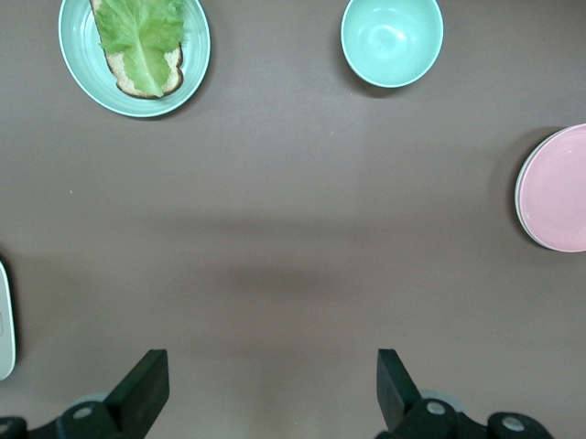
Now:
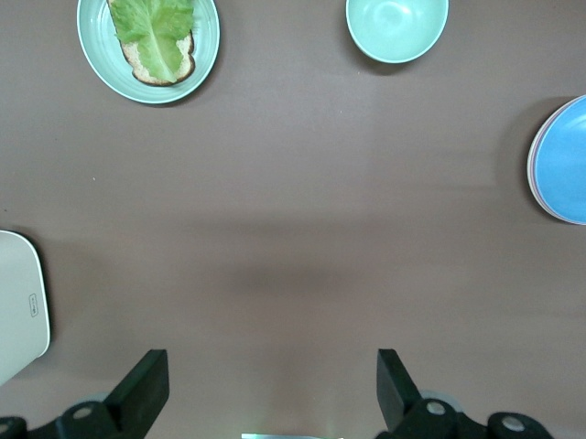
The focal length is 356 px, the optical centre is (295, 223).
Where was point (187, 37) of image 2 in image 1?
[176, 49]
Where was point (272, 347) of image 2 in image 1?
[254, 369]
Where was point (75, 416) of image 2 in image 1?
on the gripper
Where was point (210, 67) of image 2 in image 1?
[199, 81]
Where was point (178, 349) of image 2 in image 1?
hidden
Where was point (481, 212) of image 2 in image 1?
[468, 238]
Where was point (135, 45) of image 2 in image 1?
[121, 55]
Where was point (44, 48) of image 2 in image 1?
[21, 53]
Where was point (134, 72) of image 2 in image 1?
[118, 83]
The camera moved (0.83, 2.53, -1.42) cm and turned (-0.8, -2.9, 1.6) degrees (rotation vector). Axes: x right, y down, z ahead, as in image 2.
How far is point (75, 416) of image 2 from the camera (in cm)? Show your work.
In image 1: it moves with the camera, so can't triangulate
Depth: about 10.1 cm
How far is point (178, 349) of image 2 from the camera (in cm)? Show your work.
In image 1: hidden, so can't triangulate
Depth: about 62.8 cm
